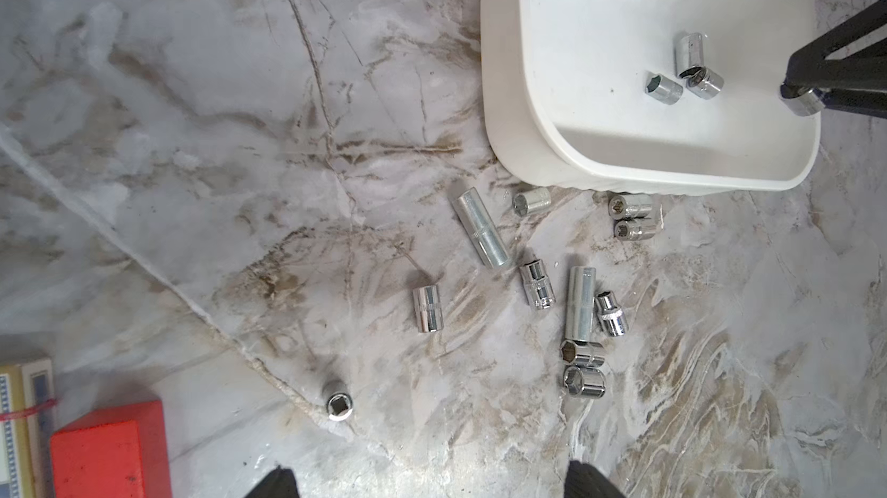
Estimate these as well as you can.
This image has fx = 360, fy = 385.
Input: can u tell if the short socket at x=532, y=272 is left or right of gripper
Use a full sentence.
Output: Relative to my fingers, the short socket at x=532, y=272 is on my right.
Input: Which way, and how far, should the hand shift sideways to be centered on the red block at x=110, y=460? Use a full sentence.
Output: The left-right offset of the red block at x=110, y=460 with respect to the end effector is 12.9 centimeters to the left.
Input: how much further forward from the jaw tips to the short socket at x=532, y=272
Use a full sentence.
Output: Depth-wise, along the approach, the short socket at x=532, y=272 lies in front of the fingers by 14.6 centimeters.
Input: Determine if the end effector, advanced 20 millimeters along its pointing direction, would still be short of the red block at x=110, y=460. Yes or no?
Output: Yes
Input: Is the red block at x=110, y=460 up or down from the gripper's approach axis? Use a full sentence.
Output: In gripper coordinates, the vertical direction toward the red block at x=110, y=460 is down.
